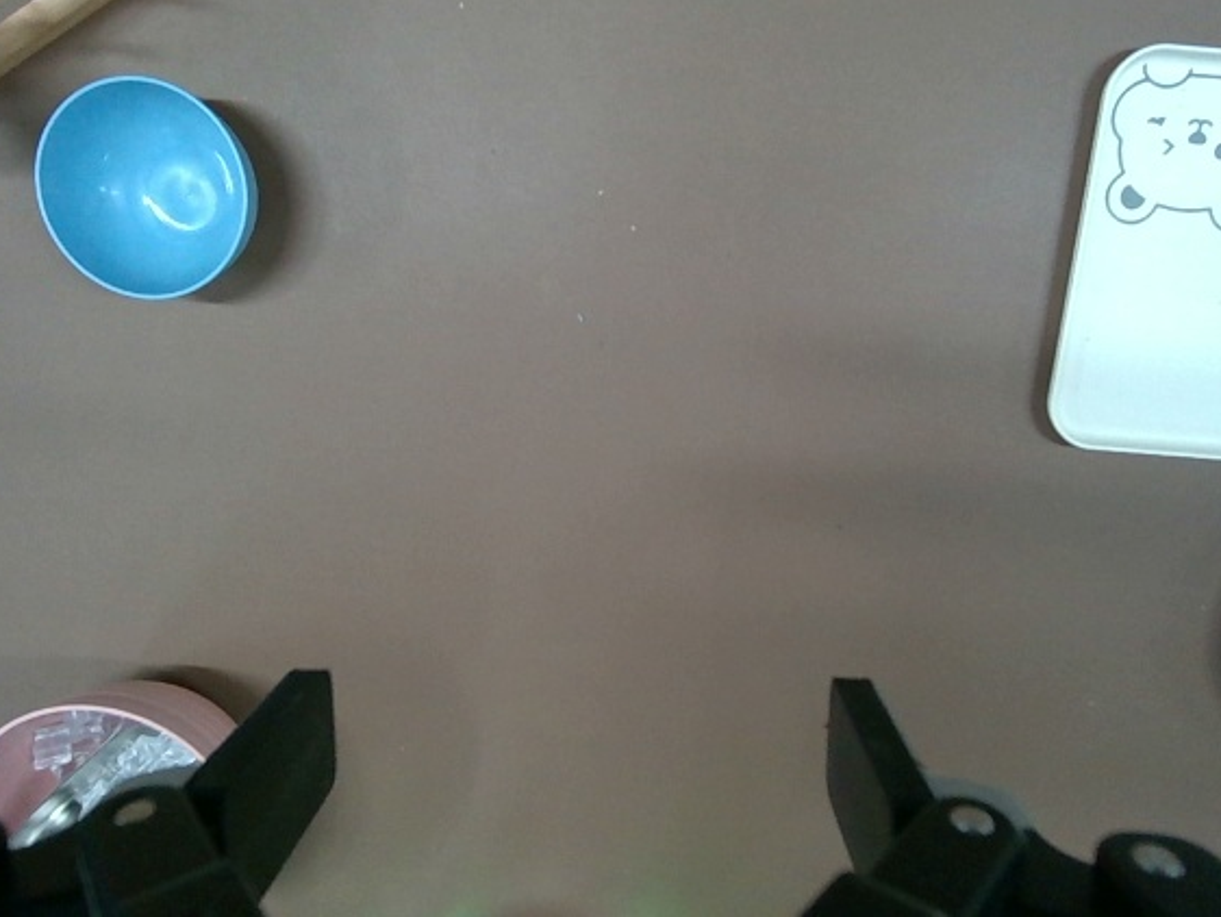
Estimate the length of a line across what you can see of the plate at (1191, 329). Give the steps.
True span ≈ 27.0 cm
Opposite edges: (1185, 454), (1216, 49)
Span in pixels = sqrt((1216 - 1185)^2 + (454 - 49)^2) = 406 px
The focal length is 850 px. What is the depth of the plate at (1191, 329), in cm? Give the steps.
Distance from the camera = focal length * true span / span in pixels = 850 * 27.0 / 406 = 56.5 cm
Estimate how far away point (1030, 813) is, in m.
0.649
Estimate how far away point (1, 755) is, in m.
0.585
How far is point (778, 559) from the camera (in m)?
0.613
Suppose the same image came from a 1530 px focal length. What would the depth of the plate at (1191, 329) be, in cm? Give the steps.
Distance from the camera = focal length * true span / span in pixels = 1530 * 27.0 / 406 = 101.7 cm
